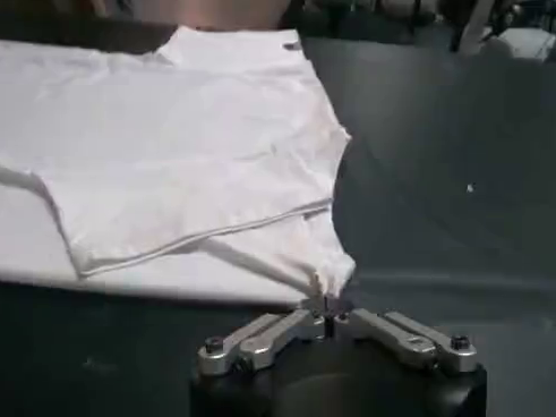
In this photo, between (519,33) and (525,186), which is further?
(519,33)

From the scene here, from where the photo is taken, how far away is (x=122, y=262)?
0.26 metres

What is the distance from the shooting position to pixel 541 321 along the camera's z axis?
0.23m

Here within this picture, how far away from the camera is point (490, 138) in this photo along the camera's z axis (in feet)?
1.28

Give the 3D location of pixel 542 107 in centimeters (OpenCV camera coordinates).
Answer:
(34.1, -13.1, 44.8)

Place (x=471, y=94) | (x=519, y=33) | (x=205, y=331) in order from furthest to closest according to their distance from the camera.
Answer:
(x=519, y=33), (x=471, y=94), (x=205, y=331)

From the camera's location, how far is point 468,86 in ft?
1.58

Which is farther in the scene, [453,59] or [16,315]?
[453,59]

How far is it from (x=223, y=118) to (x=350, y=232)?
182 mm

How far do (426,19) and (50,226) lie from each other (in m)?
3.81

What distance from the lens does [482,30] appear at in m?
1.50

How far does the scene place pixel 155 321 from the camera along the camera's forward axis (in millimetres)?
236

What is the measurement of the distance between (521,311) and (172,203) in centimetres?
26.2

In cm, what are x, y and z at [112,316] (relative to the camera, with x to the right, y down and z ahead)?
(-10.4, 6.8, 23.9)

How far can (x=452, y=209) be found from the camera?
0.31 meters

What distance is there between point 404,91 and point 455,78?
9.5 cm

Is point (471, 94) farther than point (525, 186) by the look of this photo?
Yes

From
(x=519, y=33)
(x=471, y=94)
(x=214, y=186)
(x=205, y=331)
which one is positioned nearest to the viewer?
(x=205, y=331)

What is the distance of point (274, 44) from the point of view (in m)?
0.52

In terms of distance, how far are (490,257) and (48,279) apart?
31.6 cm

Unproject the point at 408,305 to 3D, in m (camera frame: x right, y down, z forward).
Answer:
(0.088, 0.065, 0.243)

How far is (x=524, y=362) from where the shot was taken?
212 millimetres
